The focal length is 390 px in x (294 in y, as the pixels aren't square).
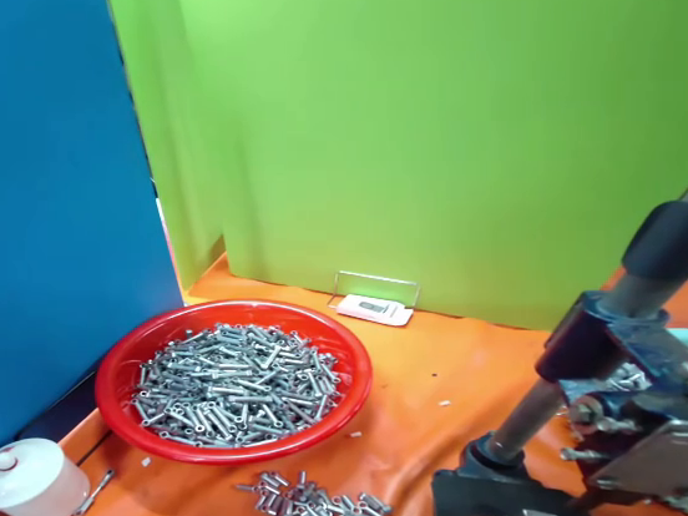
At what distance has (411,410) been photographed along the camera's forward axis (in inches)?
20.16

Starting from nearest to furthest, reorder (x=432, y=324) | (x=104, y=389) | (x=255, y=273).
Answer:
(x=104, y=389)
(x=432, y=324)
(x=255, y=273)

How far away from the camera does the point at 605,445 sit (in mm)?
252

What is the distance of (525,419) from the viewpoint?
0.383m

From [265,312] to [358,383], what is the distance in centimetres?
26.3

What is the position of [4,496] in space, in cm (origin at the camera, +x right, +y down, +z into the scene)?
(-31.5, 29.6, 24.7)

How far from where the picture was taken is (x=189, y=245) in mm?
758

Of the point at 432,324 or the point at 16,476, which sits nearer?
the point at 16,476

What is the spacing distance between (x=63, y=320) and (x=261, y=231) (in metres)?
0.445

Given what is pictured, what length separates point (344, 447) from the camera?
0.444 m

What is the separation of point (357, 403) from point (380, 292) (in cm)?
35.9

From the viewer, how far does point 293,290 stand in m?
0.790

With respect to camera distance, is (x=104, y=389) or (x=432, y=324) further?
(x=432, y=324)

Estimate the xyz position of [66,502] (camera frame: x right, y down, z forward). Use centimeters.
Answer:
(-28.4, 33.9, 29.1)

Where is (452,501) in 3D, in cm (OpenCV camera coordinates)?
(11.3, 31.8, 37.0)

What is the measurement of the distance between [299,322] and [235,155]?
1.204ft

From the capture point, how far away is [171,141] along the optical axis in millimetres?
630

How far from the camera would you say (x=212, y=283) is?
31.56 inches

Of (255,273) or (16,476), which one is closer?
(16,476)

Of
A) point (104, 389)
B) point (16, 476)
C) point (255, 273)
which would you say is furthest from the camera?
point (255, 273)

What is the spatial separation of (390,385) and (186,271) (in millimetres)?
496

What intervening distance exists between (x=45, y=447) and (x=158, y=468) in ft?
0.467

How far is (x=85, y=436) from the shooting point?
395 mm
